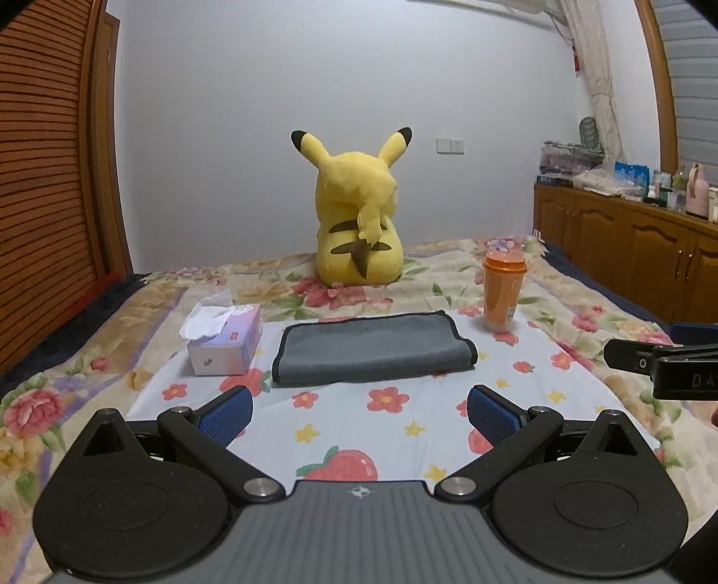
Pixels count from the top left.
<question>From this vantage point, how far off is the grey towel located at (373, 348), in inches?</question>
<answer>about 20.5 inches</answer>
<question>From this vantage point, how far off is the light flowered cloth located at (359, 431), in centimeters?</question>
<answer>about 37.2 centimeters</answer>
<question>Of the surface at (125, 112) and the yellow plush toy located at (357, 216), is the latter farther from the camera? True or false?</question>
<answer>false</answer>
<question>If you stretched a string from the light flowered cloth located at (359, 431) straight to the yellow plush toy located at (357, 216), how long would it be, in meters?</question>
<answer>about 0.589 meters</answer>
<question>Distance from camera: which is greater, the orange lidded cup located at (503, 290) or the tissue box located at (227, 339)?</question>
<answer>the orange lidded cup</answer>
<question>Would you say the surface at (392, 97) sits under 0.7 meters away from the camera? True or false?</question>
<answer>false</answer>
